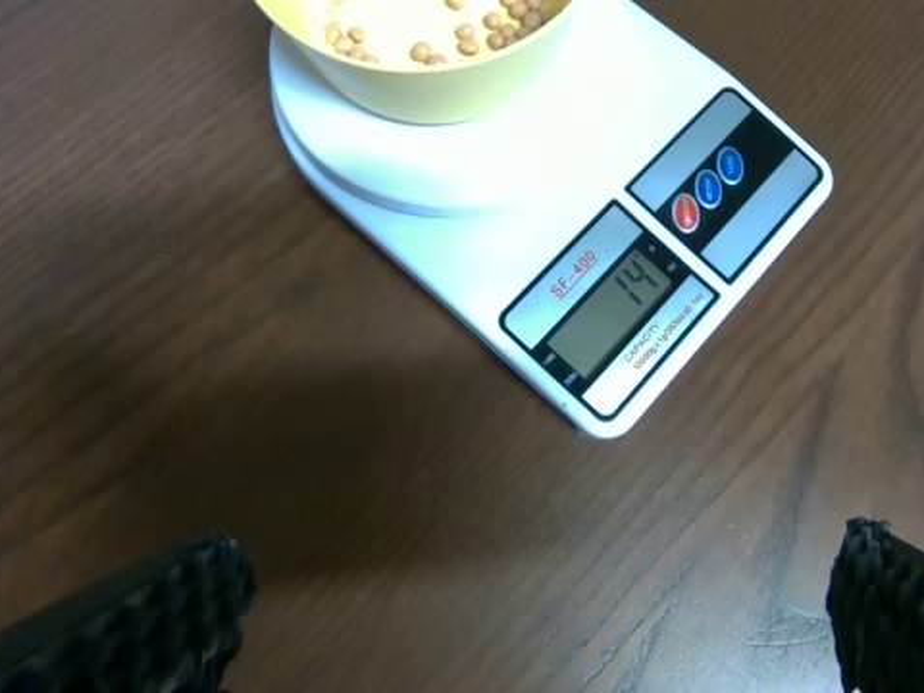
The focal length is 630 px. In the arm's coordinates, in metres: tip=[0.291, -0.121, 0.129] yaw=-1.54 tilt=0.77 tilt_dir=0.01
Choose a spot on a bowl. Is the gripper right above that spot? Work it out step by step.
Bowl: pixel (439, 95)
Where the gripper would land: (532, 557)
Gap right in the picture ≈ -0.034 m
Gap up in the picture ≈ 0.147 m
Picture right, in the arm's axes = (cos(yaw), sin(yaw)) = (cos(-1.54), sin(-1.54)) = (0.031, -1.000)
Picture up, in the arm's axes = (-sin(yaw), cos(yaw)) = (1.000, 0.031)
Move = gap right · picture right + gap up · picture up = -0.034 · (0.031, -1.000) + 0.147 · (1.000, 0.031) = (0.146, 0.039) m
Target = tip + move = (0.291, -0.121) + (0.146, 0.039) = (0.437, -0.082) m
Distance to move = √(0.146² + 0.039²) = 0.151 m
Lined up (within 0.02 m)? 0.151 ≥ 0.02, so no
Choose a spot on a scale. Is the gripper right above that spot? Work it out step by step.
Scale: pixel (590, 214)
Where the gripper would land: (532, 557)
Gap right in the picture ≈ 0.019 m
Gap up in the picture ≈ 0.124 m
Picture right, in the arm's axes = (cos(yaw), sin(yaw)) = (cos(-1.54), sin(-1.54)) = (0.031, -1.000)
Picture up, in the arm's axes = (-sin(yaw), cos(yaw)) = (1.000, 0.031)
Move = gap right · picture right + gap up · picture up = 0.019 · (0.031, -1.000) + 0.124 · (1.000, 0.031) = (0.125, -0.015) m
Target = tip + move = (0.291, -0.121) + (0.125, -0.015) = (0.416, -0.136) m
Distance to move = √(0.125² + (-0.015)²) = 0.126 m
Lined up (within 0.02 m)? 0.126 ≥ 0.02, so no
